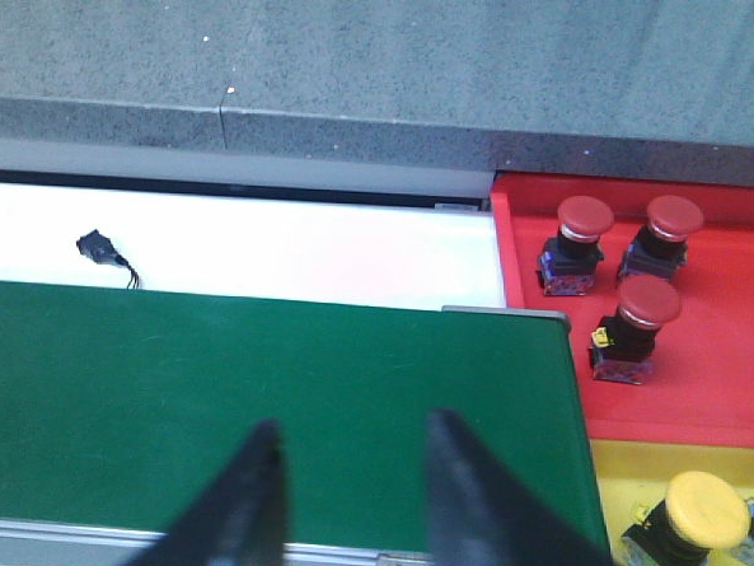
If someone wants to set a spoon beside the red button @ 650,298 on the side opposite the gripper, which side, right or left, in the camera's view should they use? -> right
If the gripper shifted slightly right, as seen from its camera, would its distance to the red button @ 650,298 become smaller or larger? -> smaller
